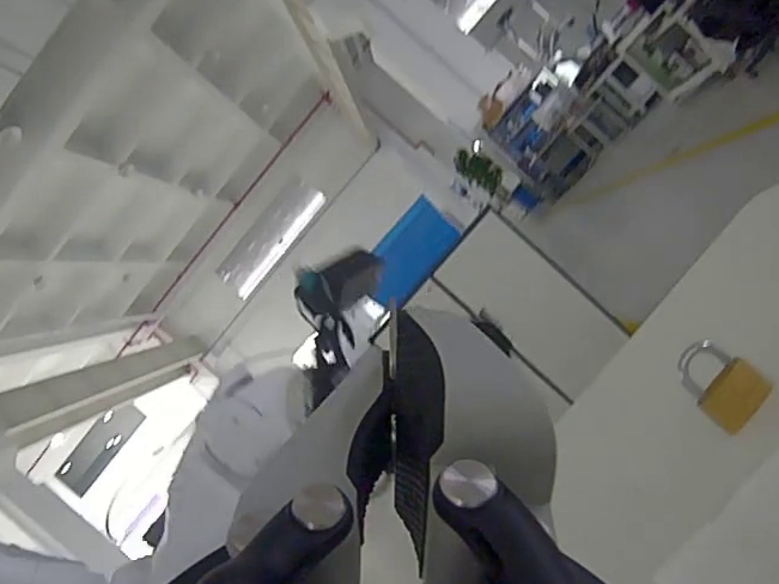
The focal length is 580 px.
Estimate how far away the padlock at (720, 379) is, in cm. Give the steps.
True size ≈ 4.3 cm
Edge pixels: (699, 405), (739, 358)
Apparent size = √((739 - 699)² + (405 - 358)²) = 62 px
Distance from the camera = focal length · true size / apparent size = 580 · 4.3 / 62 = 40.2 cm
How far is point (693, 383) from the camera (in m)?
0.44
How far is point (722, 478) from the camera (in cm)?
36.1
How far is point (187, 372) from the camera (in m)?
5.97
